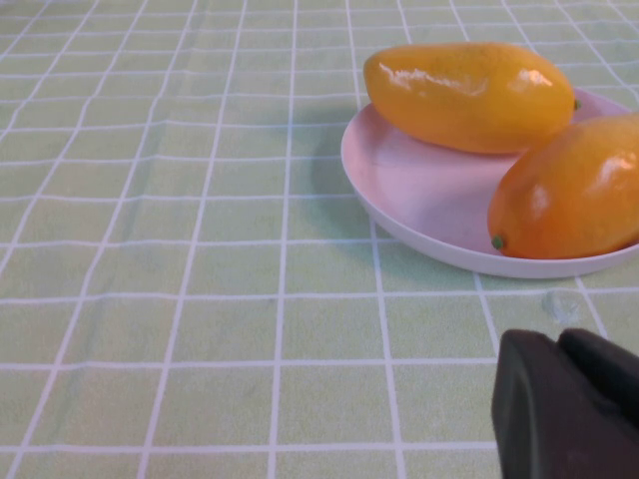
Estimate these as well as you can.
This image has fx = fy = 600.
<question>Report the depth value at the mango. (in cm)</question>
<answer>From the lens, the mango is about 34cm away.</answer>
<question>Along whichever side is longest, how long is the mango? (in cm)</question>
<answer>Tip to tip, the mango measures about 12cm.</answer>
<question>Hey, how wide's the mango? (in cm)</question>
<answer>Edge to edge, the mango spans 6cm.</answer>
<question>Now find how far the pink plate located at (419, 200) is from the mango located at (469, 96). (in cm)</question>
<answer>The mango and the pink plate are 6cm apart.</answer>
